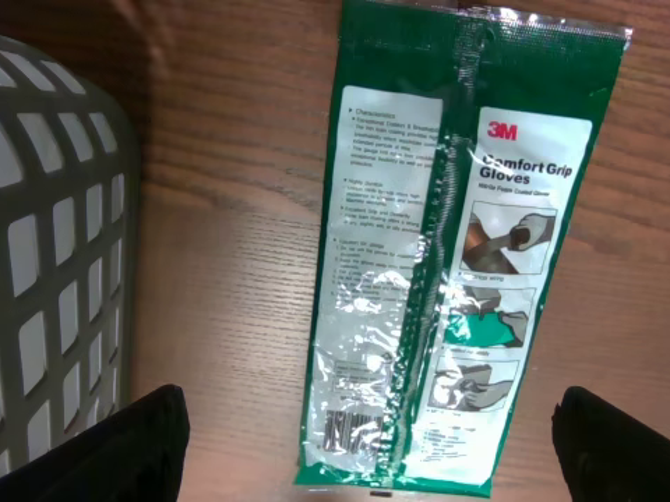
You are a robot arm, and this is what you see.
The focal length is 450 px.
What depth does the camera see the point at (x=486, y=151) at?
A. 4 in
B. 9 in
Answer:
B
Find the depth of the point at (x=84, y=190).
A. 7 in
B. 3 in
C. 4 in
D. 11 in
Answer:
A
How far away from the viewer does the point at (x=360, y=131) sit?
A. 3 in
B. 9 in
C. 5 in
D. 15 in
Answer:
B
How far is the point at (x=360, y=131) away from the point at (x=666, y=377)?
A. 15 in
B. 37 in
C. 10 in
D. 24 in
Answer:
C
is the point at (x=666, y=377) more distant from the lens than the point at (x=450, y=142)
A. Yes
B. No
Answer:
A
Given the point at (x=80, y=165) and the point at (x=204, y=279), return the one closer to the camera.
A. the point at (x=204, y=279)
B. the point at (x=80, y=165)
Answer:
B
